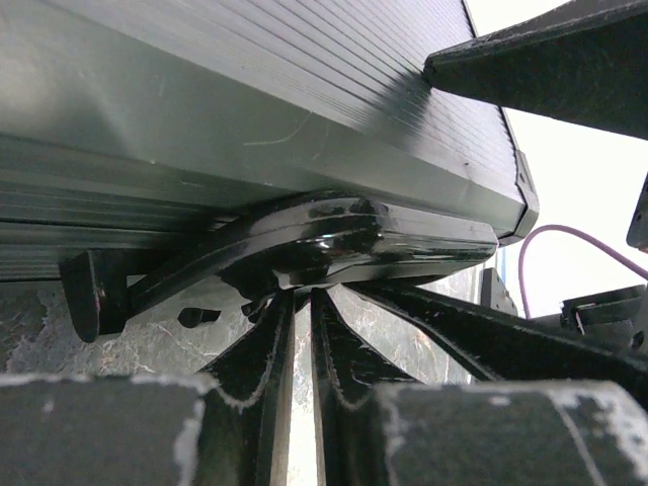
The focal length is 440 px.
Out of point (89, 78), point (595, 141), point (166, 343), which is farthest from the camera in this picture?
point (595, 141)

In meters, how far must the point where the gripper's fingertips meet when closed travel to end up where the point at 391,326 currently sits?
0.145

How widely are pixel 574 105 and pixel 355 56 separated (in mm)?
76

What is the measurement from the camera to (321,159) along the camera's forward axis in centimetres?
8.9

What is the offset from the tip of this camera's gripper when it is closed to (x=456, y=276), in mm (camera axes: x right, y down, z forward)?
(127, 12, 254)

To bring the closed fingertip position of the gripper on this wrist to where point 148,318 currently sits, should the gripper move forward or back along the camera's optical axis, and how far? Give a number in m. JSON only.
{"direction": "back", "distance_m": 0.043}

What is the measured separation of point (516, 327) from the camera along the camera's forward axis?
9.7cm

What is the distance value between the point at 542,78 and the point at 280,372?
4.58 inches

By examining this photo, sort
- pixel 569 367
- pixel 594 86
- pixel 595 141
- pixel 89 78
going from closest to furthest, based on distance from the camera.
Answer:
pixel 89 78
pixel 569 367
pixel 594 86
pixel 595 141

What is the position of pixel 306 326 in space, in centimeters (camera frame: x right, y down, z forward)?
(-0.9, 4.1, 21.4)

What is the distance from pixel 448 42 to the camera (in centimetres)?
20.4

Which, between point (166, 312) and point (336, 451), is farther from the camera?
point (166, 312)

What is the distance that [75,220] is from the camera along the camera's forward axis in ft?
0.243

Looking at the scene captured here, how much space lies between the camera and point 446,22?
8.75 inches

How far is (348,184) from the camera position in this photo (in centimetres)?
10.0

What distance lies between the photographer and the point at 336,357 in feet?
0.285

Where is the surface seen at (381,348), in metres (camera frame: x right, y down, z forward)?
(0.034, 0.064, 0.264)

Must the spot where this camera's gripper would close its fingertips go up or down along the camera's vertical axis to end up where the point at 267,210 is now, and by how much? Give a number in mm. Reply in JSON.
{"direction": "up", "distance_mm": 26}

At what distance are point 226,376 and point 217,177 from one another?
0.035 metres

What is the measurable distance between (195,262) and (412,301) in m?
0.060

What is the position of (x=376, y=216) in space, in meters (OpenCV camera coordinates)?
(0.010, -0.005, 0.090)

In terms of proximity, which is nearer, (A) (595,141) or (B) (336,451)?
(B) (336,451)

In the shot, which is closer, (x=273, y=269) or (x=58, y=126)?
(x=58, y=126)

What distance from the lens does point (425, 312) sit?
11.5 centimetres

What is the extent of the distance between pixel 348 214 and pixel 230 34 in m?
0.039

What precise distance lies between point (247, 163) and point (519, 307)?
542mm

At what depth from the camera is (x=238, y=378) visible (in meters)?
0.075
